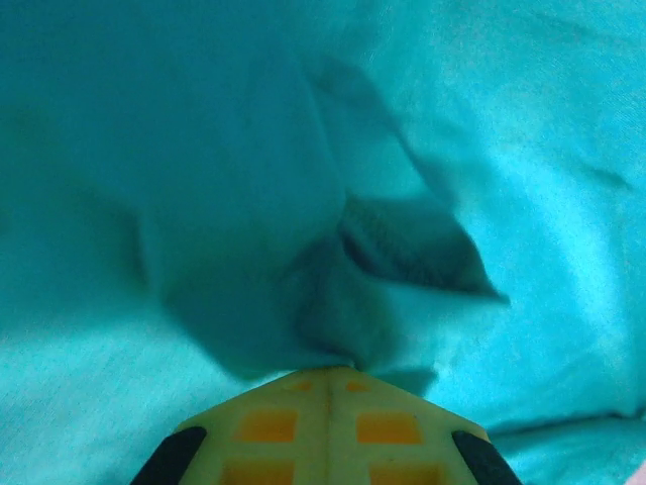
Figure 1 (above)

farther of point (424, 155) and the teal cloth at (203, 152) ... point (424, 155)
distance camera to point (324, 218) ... 88 millimetres
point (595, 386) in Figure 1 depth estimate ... 207 millimetres
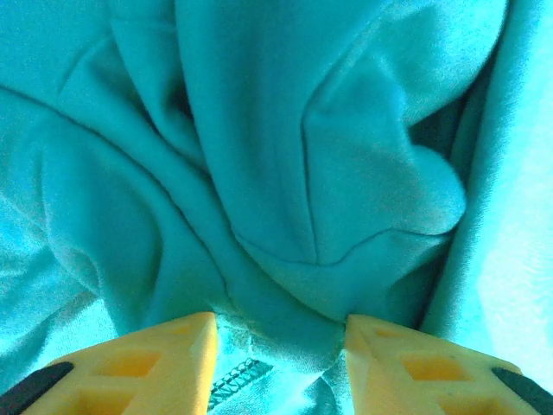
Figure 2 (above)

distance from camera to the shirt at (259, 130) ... 63 millimetres
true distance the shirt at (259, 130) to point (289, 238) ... 23 millimetres
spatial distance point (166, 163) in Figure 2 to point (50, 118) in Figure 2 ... 26 millimetres
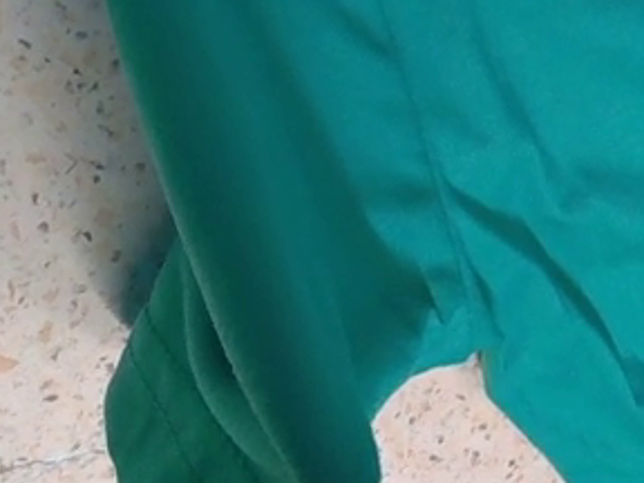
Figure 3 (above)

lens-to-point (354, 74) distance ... 206 millimetres
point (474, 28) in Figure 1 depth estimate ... 85 millimetres
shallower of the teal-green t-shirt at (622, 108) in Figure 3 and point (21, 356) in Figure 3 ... point (21, 356) in Figure 3
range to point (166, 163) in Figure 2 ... 72 millimetres
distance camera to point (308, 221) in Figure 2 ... 68 millimetres
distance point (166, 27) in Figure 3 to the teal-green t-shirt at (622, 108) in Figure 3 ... 143 millimetres
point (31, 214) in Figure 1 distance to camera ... 67 millimetres
